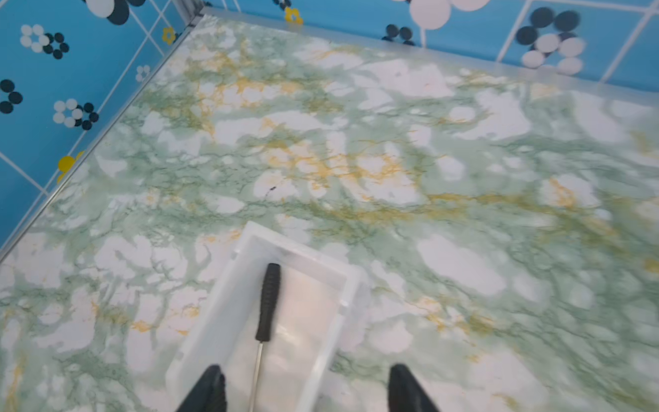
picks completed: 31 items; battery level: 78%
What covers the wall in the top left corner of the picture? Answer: It is a blue tile-patterned covering with flower designs.
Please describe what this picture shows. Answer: A white open container holding a screwdriver with a black handle sits on a green and white marbled surface, with blue flower-patterned walls behind it and dark gripper tips at the bottom edge.
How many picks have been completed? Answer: 31 items
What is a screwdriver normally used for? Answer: It is used to tighten or loosen screws.
How far from pixel (215, 68) is the bin seen at (333, 341)? Roughly is fine. Answer: roughly 45 centimetres
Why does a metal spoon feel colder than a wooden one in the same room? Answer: Metal conducts heat away from your hand faster than wood does.
